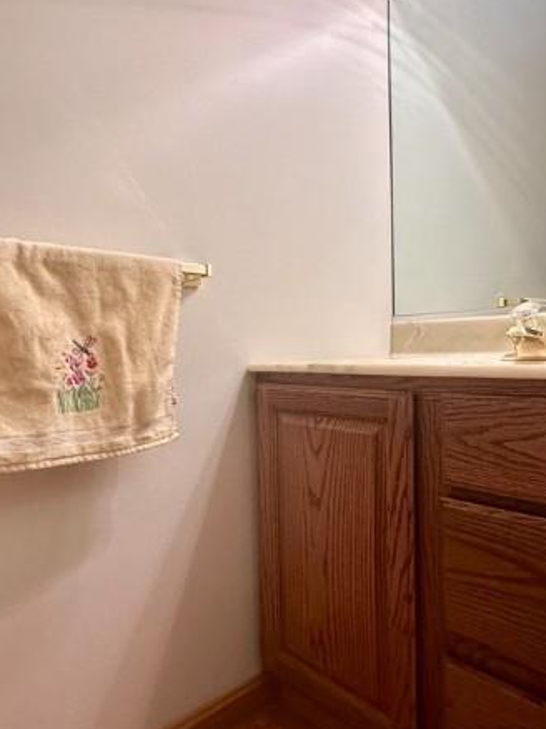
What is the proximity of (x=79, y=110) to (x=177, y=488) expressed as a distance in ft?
2.38

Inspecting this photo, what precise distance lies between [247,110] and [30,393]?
0.77 m

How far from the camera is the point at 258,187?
119 centimetres

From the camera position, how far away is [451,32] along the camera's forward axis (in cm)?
147

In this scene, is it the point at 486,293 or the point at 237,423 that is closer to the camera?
the point at 237,423

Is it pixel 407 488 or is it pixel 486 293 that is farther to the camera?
pixel 486 293

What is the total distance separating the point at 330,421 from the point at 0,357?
56cm

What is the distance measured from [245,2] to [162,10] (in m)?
0.23

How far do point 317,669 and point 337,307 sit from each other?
83 cm

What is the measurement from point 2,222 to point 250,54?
0.68 metres

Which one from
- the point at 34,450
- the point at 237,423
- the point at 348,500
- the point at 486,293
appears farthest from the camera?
the point at 486,293

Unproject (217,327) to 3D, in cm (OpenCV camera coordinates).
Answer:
(-12, -8, 113)

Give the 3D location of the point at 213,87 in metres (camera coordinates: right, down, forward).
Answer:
(-0.12, -0.59, 1.11)

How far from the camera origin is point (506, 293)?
4.46 feet

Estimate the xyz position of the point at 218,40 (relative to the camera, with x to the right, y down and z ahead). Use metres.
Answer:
(-0.11, -0.69, 1.12)

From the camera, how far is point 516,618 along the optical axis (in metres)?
0.71

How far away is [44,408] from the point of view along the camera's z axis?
0.83 m

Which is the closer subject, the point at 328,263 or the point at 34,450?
the point at 34,450

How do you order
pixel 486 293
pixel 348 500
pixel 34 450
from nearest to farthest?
1. pixel 34 450
2. pixel 348 500
3. pixel 486 293

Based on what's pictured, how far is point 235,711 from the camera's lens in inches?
45.4

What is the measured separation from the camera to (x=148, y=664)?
3.42ft

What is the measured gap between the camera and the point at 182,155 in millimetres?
1067

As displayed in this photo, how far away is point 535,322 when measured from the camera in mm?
1206
